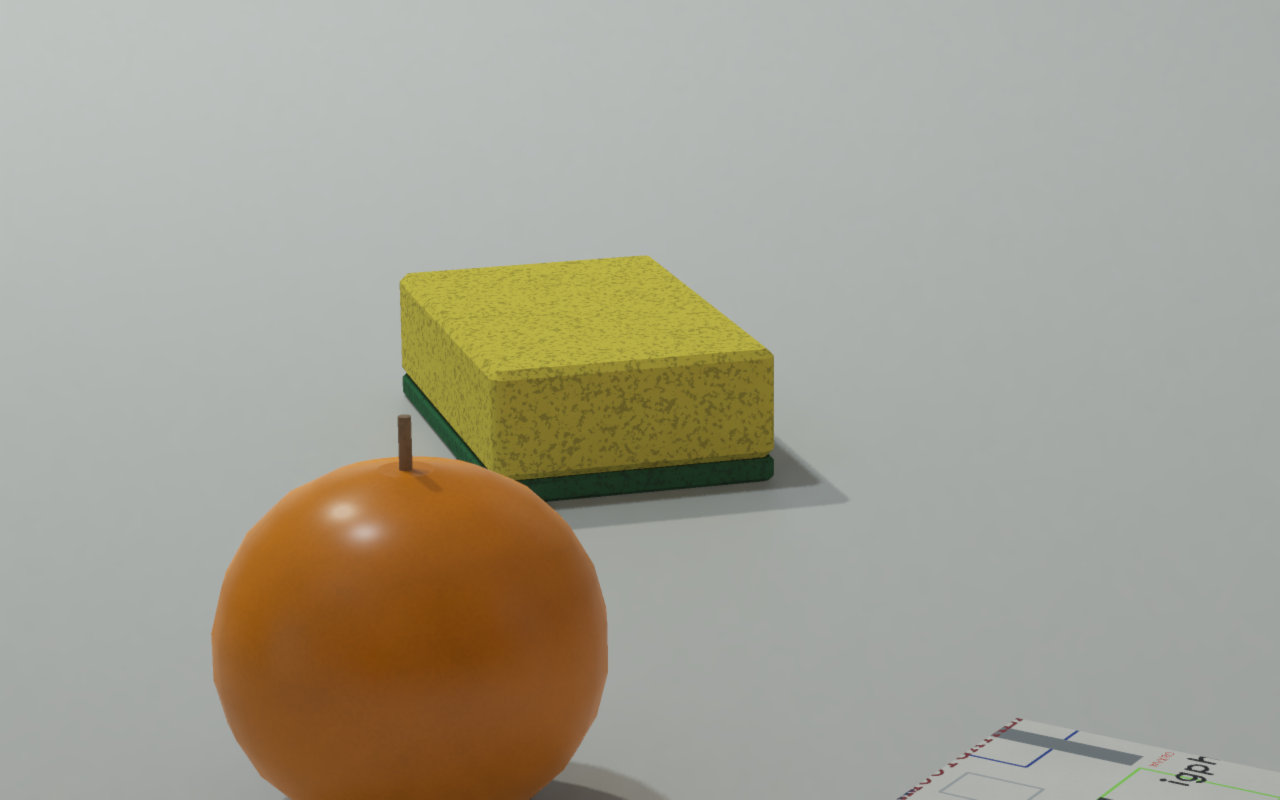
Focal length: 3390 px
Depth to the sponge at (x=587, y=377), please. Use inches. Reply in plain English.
It's about 32.5 inches away.

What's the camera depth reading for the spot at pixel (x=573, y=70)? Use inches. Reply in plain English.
Its depth is about 55.8 inches.

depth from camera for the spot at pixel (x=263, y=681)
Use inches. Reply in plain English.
Looks like 23.9 inches.

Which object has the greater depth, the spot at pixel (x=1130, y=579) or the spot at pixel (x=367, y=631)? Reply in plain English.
The spot at pixel (x=1130, y=579) is the farther one.

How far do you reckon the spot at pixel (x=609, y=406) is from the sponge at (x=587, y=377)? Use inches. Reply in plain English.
They're about 0.4 inches apart.

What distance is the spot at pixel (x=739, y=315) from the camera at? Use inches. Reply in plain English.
39.8 inches.

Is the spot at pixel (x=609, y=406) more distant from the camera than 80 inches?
No.

